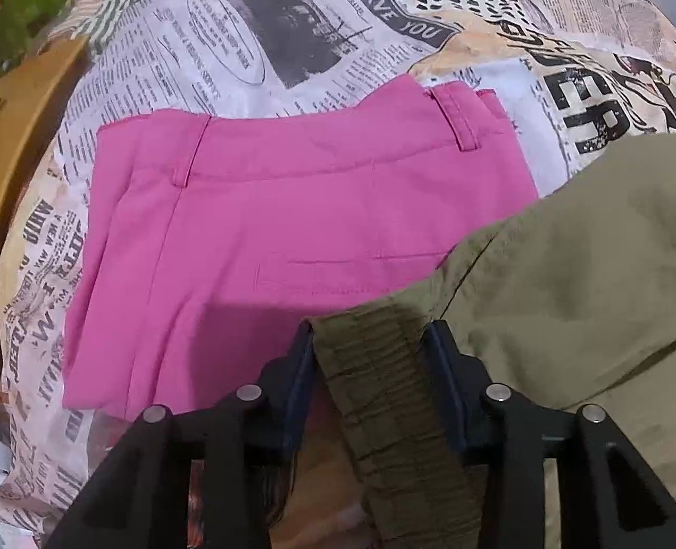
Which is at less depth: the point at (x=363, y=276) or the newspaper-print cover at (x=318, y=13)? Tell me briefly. the point at (x=363, y=276)
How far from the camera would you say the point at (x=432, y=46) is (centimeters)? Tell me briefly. The point at (x=432, y=46) sits about 19.7 cm away.
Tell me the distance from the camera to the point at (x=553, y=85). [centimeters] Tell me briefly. Somewhere near 14.6 cm.
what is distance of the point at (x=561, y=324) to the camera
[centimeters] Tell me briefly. Depth: 10.3 cm.
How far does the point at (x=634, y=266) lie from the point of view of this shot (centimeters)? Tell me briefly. Its depth is about 9.3 cm.
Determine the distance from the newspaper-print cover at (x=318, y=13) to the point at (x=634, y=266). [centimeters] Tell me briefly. 29.0 cm
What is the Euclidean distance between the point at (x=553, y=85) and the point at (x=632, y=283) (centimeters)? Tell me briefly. Roughly 13.5 cm in a straight line.
